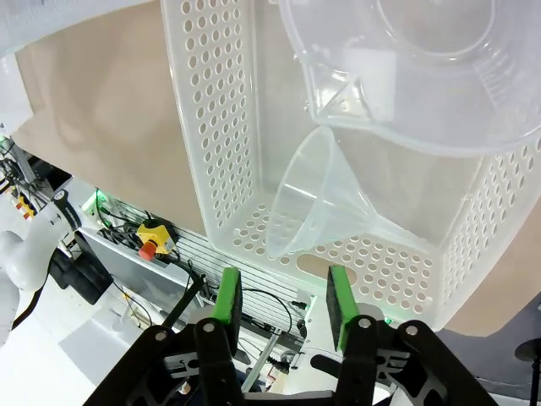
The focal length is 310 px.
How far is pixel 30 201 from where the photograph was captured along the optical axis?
5.079ft

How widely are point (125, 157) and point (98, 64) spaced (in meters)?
0.141

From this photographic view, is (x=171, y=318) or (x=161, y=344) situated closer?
(x=161, y=344)

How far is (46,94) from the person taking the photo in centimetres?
40.5

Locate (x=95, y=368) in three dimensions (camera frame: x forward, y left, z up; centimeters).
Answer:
(102.5, 75.2, -67.9)

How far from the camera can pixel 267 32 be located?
7.98 inches

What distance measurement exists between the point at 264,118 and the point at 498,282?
0.276m

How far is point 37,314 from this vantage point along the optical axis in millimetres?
2482

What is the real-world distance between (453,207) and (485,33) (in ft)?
0.459

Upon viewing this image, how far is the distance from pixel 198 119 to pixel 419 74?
0.499ft

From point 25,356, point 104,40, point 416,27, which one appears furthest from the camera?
point 25,356

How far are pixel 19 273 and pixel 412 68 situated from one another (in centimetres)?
87.2

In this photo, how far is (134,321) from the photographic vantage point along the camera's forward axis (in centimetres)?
120.6

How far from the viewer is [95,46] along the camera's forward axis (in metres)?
0.286

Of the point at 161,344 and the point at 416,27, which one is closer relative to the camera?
the point at 161,344

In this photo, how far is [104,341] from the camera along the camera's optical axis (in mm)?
1152

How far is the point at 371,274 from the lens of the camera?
0.246 meters

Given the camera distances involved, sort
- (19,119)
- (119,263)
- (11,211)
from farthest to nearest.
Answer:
(11,211), (119,263), (19,119)

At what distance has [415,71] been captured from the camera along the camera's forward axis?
0.173 m

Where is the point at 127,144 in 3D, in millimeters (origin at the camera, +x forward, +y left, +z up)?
(378, 196, 87)

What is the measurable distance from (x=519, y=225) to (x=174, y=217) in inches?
16.38

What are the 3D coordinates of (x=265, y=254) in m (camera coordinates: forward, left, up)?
(0.265, 0.006, -0.040)

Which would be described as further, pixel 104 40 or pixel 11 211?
pixel 11 211
